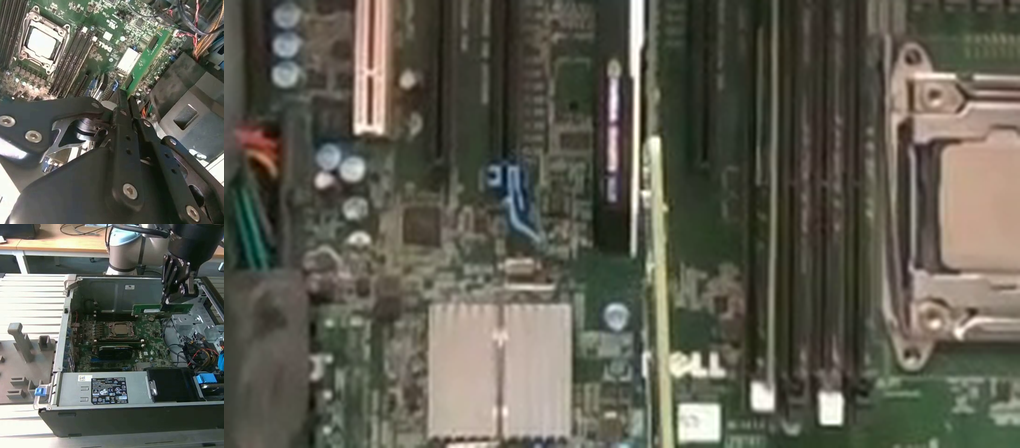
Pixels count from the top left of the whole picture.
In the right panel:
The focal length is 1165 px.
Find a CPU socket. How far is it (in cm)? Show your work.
Pixel: (1003, 206)
Endpoints: (1002, 75), (1006, 345)
Size in pixels = √((1006 - 1002)² + (345 - 75)²) = 270 px
Real size ≈ 8.5 cm
Depth = focal length · real size / size in pixels = 1165 · 8.5 / 270 = 36.7 cm
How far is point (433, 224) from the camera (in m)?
0.362
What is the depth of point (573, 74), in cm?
36.5
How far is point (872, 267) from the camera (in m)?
0.368
